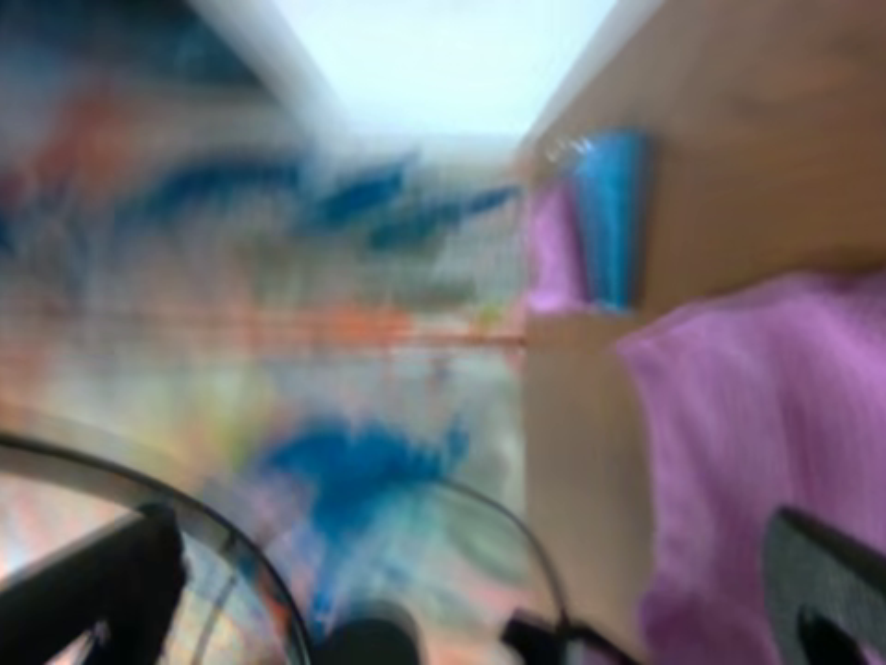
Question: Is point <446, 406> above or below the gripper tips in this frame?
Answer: Point <446, 406> appears above the gripper tips in the frame.

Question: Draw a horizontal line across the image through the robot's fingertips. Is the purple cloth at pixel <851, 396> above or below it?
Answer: The purple cloth at pixel <851, 396> appears above the robot's fingertips in the image.

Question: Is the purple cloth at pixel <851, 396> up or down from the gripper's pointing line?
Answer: In the gripper frame, pointing straight at the purple cloth at pixel <851, 396> requires the gripper to move down.

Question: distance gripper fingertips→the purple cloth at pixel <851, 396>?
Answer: The purple cloth at pixel <851, 396> is 19.7 cm away.

